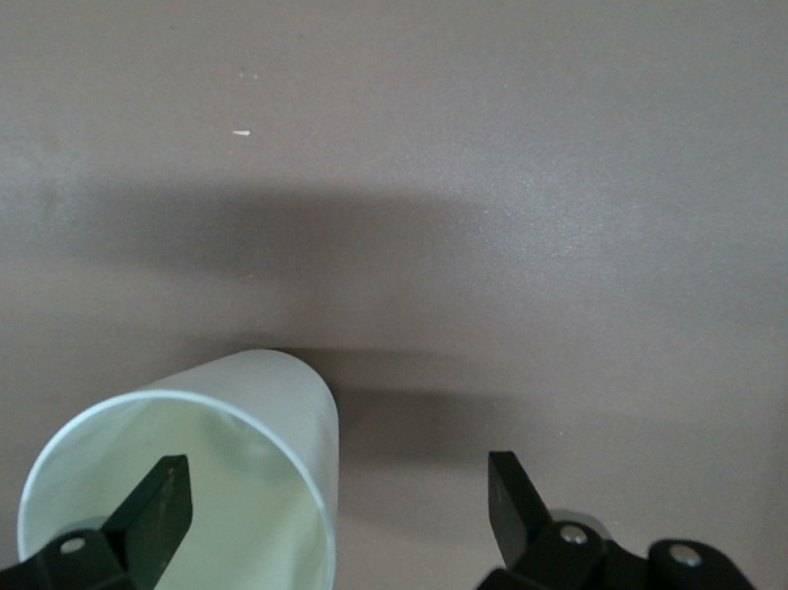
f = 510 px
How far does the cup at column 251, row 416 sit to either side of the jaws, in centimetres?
left by 1.6
